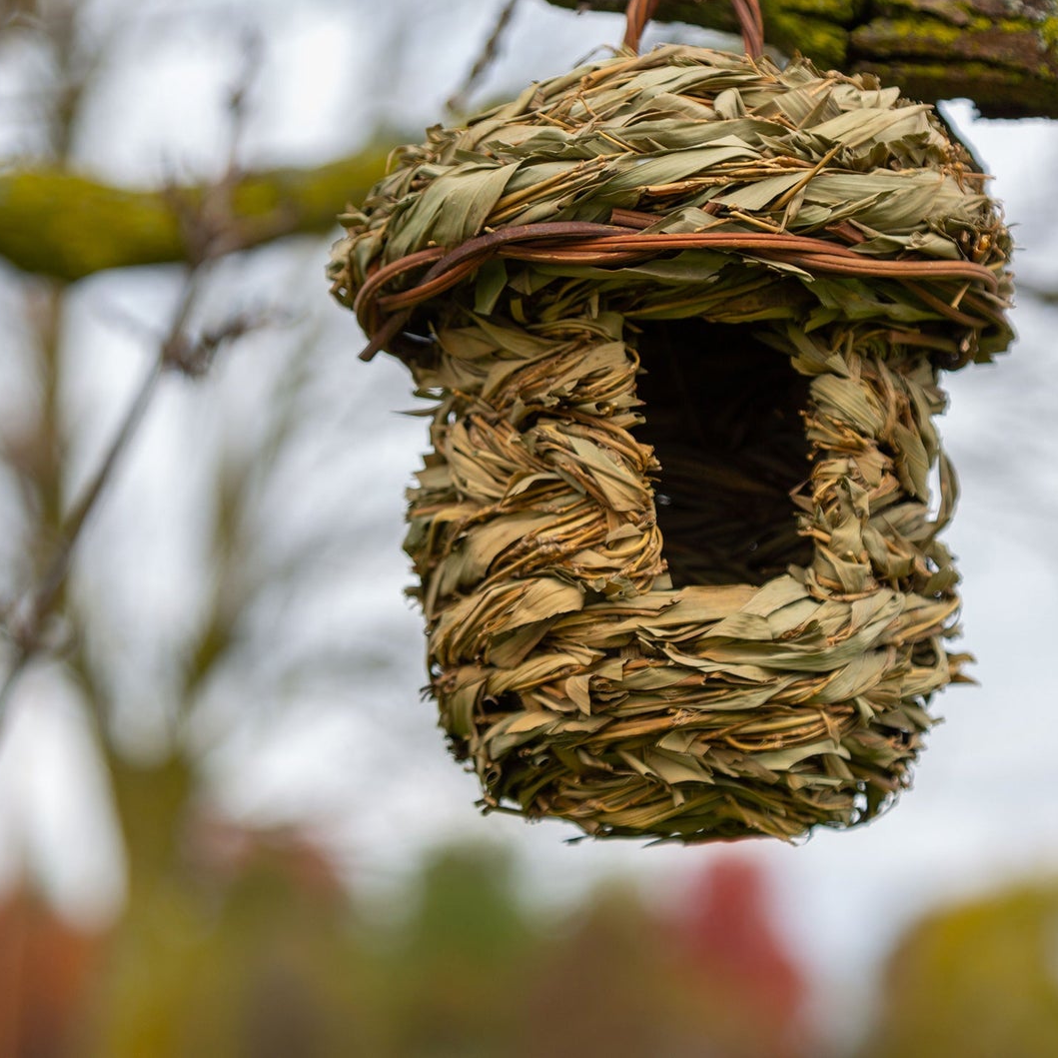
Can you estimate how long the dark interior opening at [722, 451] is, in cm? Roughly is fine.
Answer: 6 cm
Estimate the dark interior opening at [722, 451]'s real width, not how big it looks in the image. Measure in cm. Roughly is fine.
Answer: 3 cm
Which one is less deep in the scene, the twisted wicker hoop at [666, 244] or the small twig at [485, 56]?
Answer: the twisted wicker hoop
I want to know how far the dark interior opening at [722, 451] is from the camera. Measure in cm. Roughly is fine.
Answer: 56 cm
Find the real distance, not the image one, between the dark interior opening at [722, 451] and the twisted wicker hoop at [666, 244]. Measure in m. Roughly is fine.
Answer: 0.13 m
